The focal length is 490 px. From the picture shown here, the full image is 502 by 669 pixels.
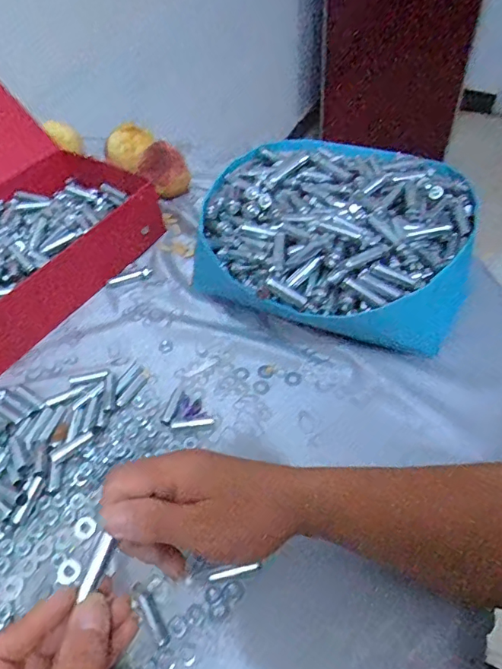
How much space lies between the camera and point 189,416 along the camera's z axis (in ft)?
1.51

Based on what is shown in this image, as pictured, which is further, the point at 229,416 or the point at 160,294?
the point at 160,294

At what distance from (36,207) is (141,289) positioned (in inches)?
6.79

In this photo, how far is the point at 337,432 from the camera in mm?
448

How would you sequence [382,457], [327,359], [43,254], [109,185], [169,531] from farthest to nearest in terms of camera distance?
[109,185] > [43,254] > [327,359] > [382,457] > [169,531]

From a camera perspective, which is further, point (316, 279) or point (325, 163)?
point (325, 163)

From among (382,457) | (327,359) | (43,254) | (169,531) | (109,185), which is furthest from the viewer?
(109,185)

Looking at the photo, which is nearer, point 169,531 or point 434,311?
point 169,531

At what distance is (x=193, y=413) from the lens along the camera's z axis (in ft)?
1.51

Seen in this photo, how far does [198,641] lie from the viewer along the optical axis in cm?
34.9

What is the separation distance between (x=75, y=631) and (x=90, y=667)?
1.8cm

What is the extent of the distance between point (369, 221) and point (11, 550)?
1.382 ft

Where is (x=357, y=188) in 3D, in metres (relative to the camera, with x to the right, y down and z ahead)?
(0.113, -0.156, 0.523)

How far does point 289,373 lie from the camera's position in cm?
49.4

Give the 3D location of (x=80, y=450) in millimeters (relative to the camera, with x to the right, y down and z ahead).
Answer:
(-155, 105, 442)

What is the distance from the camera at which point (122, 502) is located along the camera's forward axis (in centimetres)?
29.1

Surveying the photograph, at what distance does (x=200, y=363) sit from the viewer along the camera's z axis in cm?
50.8

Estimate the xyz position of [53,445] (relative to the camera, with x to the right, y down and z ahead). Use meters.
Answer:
(-0.180, 0.102, 0.444)

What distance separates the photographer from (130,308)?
56.5 cm

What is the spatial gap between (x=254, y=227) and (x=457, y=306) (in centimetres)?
22.3

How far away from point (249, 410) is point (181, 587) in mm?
163

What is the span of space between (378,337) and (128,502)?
0.993 ft

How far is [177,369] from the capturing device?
507 millimetres
